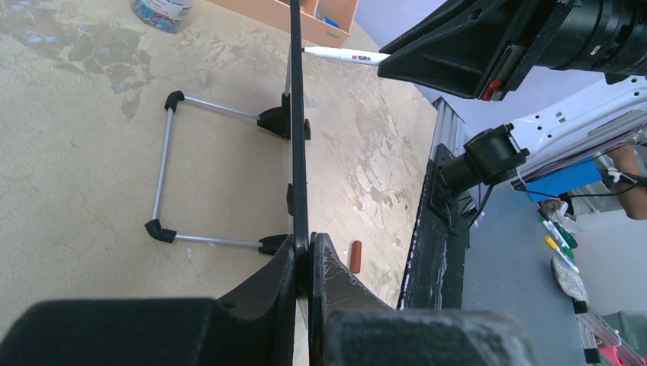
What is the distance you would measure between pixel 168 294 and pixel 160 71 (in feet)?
0.762

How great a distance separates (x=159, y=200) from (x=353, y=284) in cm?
25.0

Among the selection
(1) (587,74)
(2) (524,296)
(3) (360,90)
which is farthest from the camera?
(1) (587,74)

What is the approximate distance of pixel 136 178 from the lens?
28.3cm

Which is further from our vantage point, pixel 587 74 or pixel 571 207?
pixel 571 207

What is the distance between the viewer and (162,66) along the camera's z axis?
1.149 feet

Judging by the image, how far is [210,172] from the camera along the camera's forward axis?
0.331 m

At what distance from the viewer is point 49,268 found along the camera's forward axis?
221mm

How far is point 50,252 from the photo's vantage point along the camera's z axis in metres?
0.225

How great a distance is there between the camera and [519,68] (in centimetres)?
22.9

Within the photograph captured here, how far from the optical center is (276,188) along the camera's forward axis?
1.231 ft

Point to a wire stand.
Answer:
(162, 169)

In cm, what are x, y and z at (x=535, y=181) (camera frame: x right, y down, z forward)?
(54.1, -1.4, 85.0)

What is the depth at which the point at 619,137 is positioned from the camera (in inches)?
25.45

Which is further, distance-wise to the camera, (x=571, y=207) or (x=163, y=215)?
(x=571, y=207)

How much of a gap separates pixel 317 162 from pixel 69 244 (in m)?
0.280

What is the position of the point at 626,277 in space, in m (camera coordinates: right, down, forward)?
(0.783, 0.239, 0.853)

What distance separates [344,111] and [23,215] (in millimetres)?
414
